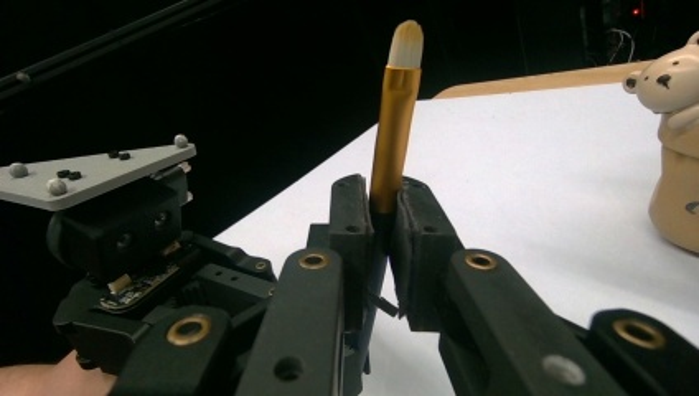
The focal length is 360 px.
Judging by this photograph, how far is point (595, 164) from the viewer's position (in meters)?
0.274

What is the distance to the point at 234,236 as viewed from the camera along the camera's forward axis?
18.44 inches

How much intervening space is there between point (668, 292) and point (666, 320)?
17 mm

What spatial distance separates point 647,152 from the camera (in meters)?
0.259

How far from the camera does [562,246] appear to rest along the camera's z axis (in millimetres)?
222

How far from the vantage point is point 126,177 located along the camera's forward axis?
0.476 feet

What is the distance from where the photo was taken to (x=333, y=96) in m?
1.305

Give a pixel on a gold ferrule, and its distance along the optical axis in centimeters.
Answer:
[393,124], 9.4 centimeters

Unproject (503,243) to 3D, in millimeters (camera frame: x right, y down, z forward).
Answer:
(108, 32, 248)

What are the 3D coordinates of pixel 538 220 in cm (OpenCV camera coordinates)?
(13.4, 1.6, 25.2)

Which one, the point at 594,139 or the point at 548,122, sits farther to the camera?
the point at 548,122

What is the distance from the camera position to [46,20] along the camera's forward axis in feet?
2.619

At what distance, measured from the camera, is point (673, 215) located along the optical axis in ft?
0.571

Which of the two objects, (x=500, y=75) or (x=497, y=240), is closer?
(x=497, y=240)

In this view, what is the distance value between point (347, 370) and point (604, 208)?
0.683 ft

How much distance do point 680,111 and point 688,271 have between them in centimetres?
8.3

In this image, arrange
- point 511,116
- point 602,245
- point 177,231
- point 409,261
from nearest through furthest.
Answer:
point 409,261, point 177,231, point 602,245, point 511,116

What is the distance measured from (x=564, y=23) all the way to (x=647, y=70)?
139.1 centimetres
